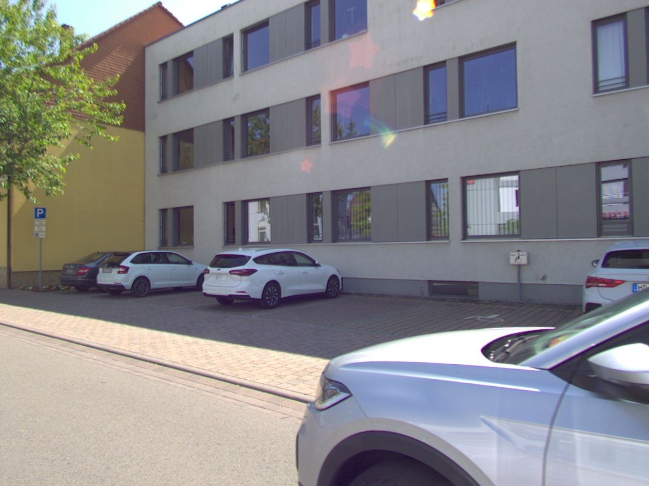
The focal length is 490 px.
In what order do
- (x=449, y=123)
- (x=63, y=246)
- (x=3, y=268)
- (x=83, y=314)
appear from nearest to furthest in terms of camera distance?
(x=83, y=314) → (x=449, y=123) → (x=3, y=268) → (x=63, y=246)

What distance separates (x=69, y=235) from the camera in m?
19.0

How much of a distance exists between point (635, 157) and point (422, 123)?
5050 mm

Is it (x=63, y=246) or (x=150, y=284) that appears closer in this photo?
(x=150, y=284)

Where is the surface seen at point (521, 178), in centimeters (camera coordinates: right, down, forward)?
(494, -161, 1310)

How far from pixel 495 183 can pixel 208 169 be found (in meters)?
11.0

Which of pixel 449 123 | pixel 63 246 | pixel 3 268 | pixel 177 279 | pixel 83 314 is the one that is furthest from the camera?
pixel 63 246

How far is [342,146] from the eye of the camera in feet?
52.1

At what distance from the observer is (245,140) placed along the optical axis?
61.5 feet

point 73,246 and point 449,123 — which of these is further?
point 73,246

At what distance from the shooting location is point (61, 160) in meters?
15.5

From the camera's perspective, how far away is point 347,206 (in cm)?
2033

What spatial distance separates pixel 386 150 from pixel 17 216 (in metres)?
13.9

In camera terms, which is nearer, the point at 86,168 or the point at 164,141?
the point at 86,168

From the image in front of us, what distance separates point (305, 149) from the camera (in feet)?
54.7

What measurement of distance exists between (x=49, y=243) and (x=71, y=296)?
450 centimetres

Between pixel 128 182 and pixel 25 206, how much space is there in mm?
4773

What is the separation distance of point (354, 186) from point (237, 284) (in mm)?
5882

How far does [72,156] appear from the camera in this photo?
19169 millimetres

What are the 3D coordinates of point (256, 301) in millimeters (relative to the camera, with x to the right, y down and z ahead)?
(-1702, 1398, 11889)

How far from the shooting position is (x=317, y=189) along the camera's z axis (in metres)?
16.4

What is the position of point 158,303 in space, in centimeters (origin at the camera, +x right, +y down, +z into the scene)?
(-469, 165, 1329)

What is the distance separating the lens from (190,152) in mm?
24442
